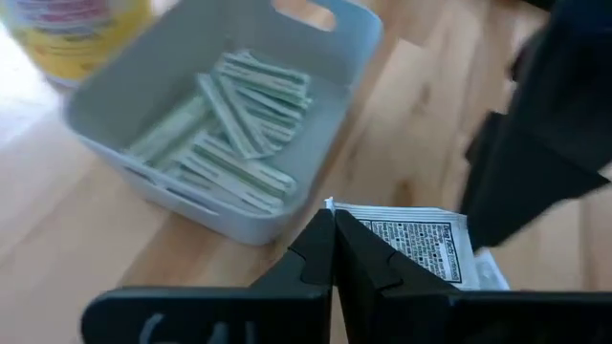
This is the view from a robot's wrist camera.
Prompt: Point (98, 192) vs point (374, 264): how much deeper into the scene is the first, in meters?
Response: Roughly 0.155 m

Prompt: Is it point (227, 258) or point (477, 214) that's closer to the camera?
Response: Point (477, 214)

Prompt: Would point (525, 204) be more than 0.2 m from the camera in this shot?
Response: No

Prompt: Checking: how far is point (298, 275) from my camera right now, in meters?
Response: Roughly 0.062 m

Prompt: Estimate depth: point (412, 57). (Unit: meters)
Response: Roughly 0.351 m

